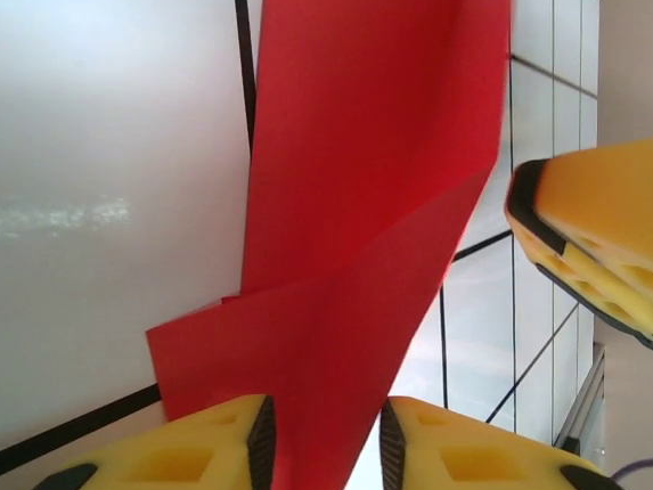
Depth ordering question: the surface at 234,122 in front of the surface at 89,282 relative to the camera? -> no
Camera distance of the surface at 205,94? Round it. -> 10 cm
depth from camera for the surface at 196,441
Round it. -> 7 cm
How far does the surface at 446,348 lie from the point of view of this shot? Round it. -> 20 cm
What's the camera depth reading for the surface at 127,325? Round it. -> 9 cm
